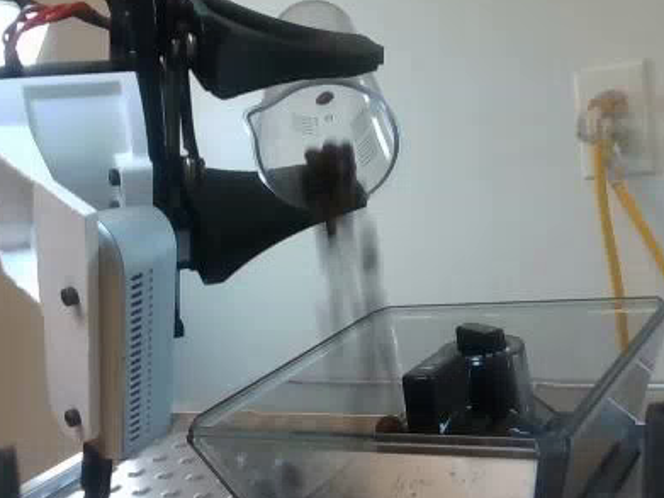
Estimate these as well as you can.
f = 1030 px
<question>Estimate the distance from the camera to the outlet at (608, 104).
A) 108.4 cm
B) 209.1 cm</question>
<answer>A</answer>
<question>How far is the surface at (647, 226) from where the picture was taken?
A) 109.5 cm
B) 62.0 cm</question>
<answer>A</answer>
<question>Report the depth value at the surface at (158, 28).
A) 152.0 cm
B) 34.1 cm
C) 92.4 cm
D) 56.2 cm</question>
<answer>B</answer>
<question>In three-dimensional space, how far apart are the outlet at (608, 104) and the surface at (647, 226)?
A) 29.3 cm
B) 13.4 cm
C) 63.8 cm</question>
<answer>B</answer>
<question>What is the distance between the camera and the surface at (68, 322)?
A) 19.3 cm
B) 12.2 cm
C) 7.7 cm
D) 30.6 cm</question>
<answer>D</answer>
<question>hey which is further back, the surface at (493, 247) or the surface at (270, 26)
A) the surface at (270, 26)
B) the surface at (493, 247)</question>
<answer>B</answer>
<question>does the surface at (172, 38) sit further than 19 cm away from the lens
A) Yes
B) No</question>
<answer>A</answer>
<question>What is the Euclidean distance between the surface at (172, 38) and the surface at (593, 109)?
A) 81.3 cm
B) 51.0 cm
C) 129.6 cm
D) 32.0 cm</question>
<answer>A</answer>
